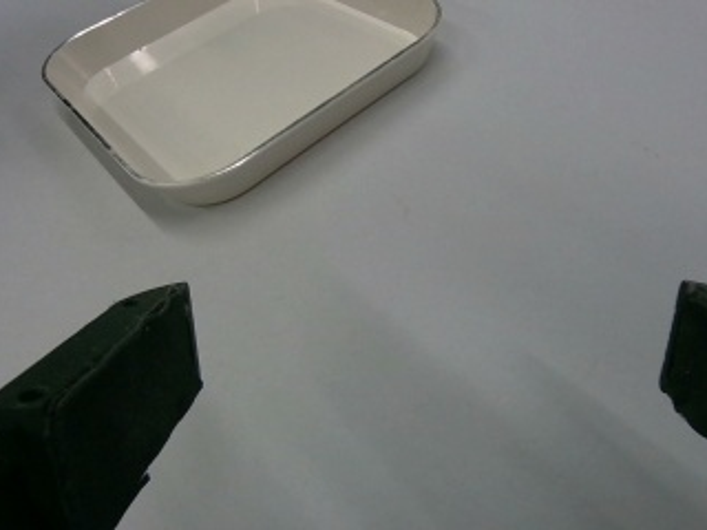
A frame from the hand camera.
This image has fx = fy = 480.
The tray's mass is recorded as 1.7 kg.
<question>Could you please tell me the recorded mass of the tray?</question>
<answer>The tray's recorded mass is 1.7 kg.</answer>
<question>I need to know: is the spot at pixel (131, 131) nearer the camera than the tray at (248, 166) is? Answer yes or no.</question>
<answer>No.</answer>
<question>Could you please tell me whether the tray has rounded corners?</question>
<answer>Yes, it does.</answer>
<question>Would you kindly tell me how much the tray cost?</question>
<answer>Sorry, I can't tell its price from a photo.</answer>
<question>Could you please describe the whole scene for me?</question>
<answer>A shallow, off-white tray with a dark, shiny rim sits on a plain, pale surface near the top of the view. The dark jaws of a gripper reach in from the lower left and the right edge, and soft shadows fall across the surface.</answer>
